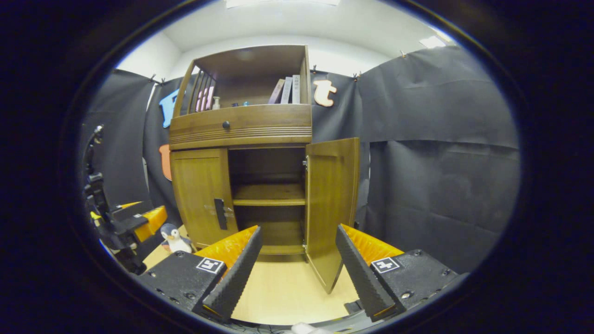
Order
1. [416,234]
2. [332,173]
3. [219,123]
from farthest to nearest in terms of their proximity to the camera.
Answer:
[416,234] → [219,123] → [332,173]

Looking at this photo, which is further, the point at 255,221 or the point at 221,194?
the point at 255,221

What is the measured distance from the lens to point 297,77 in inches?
26.57

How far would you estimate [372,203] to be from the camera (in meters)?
1.093

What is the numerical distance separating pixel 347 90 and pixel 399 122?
2.030 ft

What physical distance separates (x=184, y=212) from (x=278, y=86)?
2.721ft

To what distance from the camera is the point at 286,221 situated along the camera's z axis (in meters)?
0.917

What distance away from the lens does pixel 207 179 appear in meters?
0.469

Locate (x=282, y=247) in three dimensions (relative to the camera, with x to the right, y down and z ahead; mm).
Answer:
(-77, 421, 626)

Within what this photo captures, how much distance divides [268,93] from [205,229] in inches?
36.40

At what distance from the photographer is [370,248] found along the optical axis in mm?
93

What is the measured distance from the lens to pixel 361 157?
3.863ft

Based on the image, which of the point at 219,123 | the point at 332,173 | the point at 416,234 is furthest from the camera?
the point at 416,234

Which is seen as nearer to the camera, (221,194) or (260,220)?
(221,194)

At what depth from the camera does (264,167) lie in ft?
2.915

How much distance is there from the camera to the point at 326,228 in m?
0.347

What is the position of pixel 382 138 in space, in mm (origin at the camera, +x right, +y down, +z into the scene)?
(614, -273, 937)

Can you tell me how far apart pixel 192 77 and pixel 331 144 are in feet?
4.175

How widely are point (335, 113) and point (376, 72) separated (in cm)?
59.5

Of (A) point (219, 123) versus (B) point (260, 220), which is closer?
(A) point (219, 123)

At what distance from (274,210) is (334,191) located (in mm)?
712

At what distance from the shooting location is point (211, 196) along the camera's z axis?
47.9cm

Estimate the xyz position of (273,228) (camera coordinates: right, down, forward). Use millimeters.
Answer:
(-151, 389, 818)
